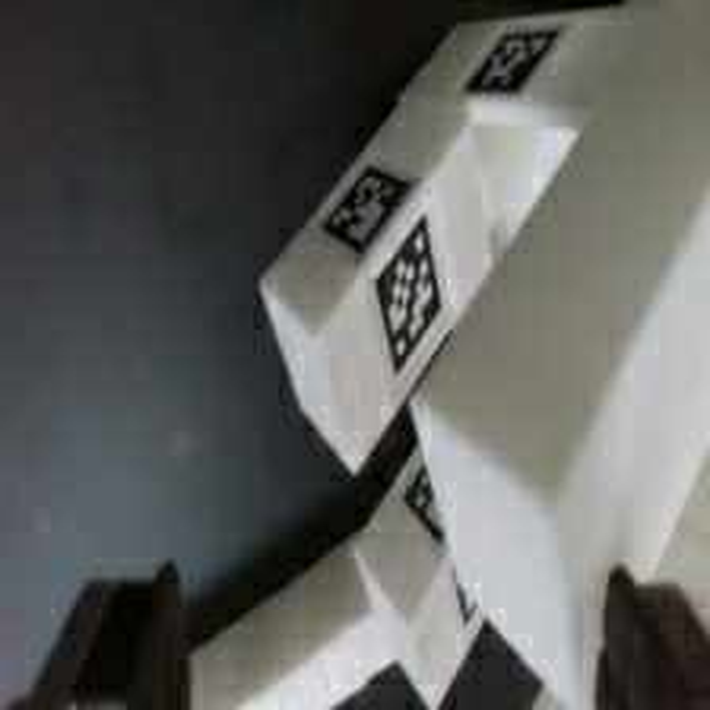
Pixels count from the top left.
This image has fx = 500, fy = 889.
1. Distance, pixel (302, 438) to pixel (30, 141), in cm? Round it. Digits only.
12
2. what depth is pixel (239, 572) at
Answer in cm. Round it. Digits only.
24
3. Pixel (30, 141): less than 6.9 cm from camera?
no
